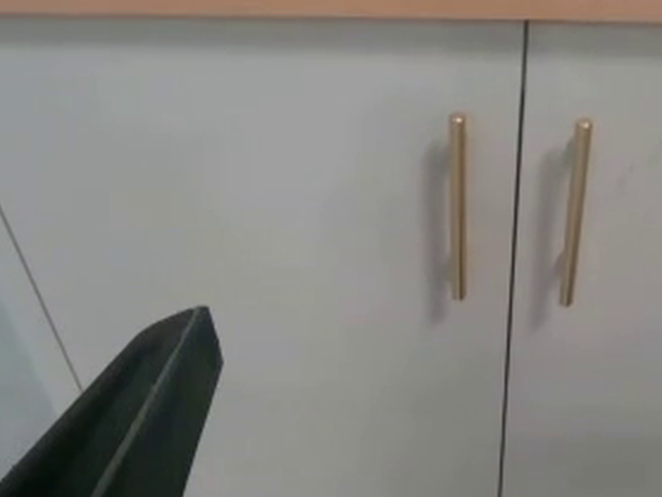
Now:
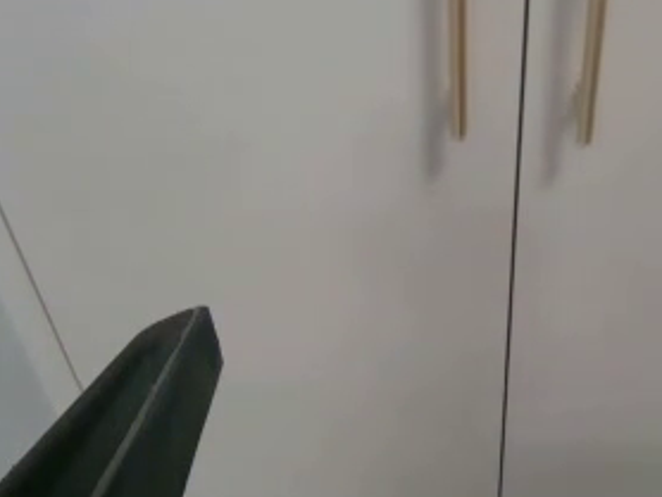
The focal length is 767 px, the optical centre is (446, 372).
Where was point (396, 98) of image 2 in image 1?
[404, 261]
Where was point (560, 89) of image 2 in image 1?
[546, 256]
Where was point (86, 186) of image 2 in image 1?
[132, 321]
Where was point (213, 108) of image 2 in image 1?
[245, 265]
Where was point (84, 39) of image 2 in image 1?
[134, 211]
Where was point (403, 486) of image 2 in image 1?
out of view
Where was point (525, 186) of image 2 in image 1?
[516, 328]
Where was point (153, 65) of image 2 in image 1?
[194, 232]
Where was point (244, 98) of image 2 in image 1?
[272, 258]
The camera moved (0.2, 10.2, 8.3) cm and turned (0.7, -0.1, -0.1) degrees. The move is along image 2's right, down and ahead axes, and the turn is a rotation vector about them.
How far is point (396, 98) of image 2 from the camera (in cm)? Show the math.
Same point in image 1: (404, 261)
Lens distortion: small
Without the rotation = (404, 261) rotated by (-0.7, 0.1, 0.1) degrees = (406, 270)
Disparity in y = 270 - 98 = 172 px
Pixels from centre = 270 - 372 = -102 px
Depth = (focal length * move down - pixels from centre * move ahead) / disparity = (767 * 10.2 - (-102) * 8.3) / 172 = (7823.4 - (-846.6)) / 172 = 8670 / 172 = 50.4 cm
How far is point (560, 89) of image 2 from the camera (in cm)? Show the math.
Same point in image 1: (546, 256)
Lens distortion: small
Without the rotation = (546, 256) rotated by (-0.7, 0.1, 0.1) degrees = (547, 266)
Disparity in y = 266 - 89 = 177 px
Pixels from centre = 266 - 372 = -106 px
Depth = (focal length * move down - pixels from centre * move ahead) / disparity = (767 * 10.2 - (-106) * 8.3) / 177 = (7823.4 - (-879.8)) / 177 = 8703.2 / 177 = 49.2 cm
